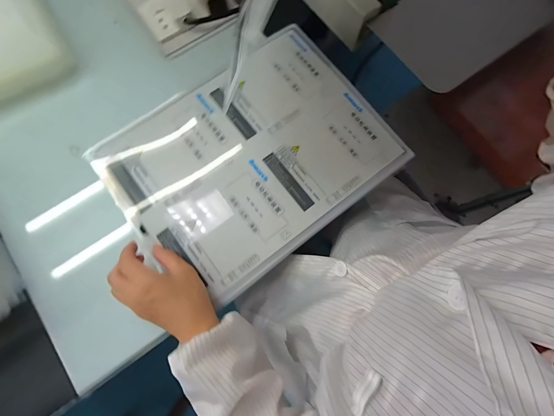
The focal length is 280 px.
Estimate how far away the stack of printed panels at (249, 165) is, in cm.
40.5
